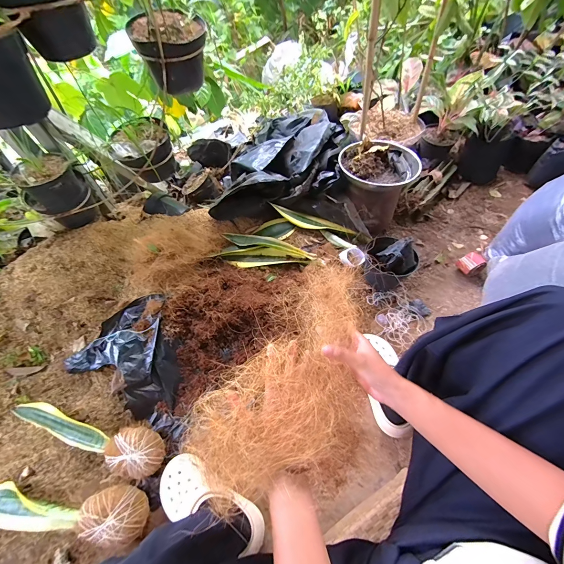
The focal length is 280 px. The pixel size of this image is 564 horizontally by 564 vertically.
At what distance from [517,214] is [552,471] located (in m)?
0.891

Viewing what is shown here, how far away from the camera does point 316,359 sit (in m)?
0.401

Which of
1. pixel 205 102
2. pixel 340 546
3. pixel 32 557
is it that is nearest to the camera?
pixel 340 546

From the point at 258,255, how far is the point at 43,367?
66.6 centimetres

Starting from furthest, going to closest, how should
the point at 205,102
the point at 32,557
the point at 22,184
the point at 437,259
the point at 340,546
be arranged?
the point at 205,102, the point at 437,259, the point at 22,184, the point at 32,557, the point at 340,546

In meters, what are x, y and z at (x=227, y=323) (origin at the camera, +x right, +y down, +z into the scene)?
(-0.150, 0.113, 0.770)

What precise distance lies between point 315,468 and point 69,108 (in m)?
1.494

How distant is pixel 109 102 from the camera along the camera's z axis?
1058mm

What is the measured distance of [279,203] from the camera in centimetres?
100.0

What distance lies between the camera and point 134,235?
930mm

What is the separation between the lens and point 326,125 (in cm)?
102.0

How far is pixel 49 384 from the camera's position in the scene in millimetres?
746

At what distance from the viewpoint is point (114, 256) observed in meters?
0.863

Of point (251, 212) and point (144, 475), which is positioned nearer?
point (144, 475)

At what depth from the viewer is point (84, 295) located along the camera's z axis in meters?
0.808

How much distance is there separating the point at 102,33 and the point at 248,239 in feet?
5.639

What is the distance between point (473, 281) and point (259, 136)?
93.8 centimetres

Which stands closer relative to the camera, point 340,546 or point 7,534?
point 340,546

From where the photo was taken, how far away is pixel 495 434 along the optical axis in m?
0.327

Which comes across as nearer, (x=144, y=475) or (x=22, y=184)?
(x=144, y=475)

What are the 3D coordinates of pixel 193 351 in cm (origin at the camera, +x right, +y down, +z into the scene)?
(-24.3, 19.3, 77.5)

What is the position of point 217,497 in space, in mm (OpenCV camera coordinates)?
(-129, 430, 559)

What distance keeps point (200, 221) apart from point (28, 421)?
2.336 feet
